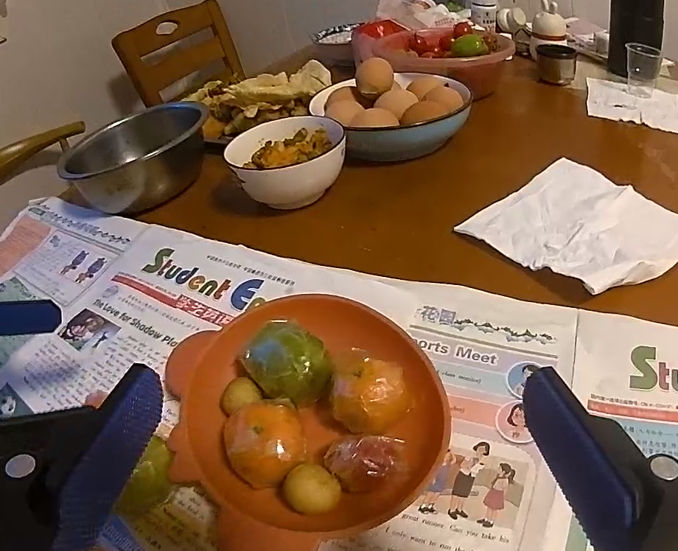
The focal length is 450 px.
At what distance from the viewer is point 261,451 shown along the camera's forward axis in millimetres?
201

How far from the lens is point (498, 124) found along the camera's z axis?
0.502 m

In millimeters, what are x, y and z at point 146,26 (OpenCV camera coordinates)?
(-529, -670, 1015)

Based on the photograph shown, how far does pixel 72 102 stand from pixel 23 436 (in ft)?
4.148

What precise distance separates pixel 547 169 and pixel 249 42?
1159 mm

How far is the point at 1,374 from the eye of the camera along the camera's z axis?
294 millimetres

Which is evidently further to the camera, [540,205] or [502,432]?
[540,205]

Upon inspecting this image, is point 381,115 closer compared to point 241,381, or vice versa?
point 241,381

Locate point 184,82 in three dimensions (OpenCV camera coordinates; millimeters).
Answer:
(-460, -565, 1198)

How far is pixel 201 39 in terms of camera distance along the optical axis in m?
1.216

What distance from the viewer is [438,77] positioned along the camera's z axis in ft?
1.668

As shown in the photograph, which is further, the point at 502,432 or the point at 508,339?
the point at 508,339

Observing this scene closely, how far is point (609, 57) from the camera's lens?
0.630m

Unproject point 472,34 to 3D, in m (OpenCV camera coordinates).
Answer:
(0.186, -0.333, 0.544)

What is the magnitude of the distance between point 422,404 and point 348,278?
124 mm

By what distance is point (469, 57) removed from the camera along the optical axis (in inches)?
19.67

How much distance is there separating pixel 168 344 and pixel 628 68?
2.340 ft

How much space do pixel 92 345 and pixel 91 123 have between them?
1.098 metres

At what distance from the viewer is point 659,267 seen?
0.278 metres

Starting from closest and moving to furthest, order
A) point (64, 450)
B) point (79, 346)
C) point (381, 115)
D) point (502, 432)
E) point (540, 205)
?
point (64, 450) < point (502, 432) < point (79, 346) < point (540, 205) < point (381, 115)

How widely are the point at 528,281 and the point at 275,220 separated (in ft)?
0.743

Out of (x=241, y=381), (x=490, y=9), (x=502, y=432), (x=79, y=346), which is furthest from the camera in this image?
(x=490, y=9)

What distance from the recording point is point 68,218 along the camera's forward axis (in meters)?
0.465
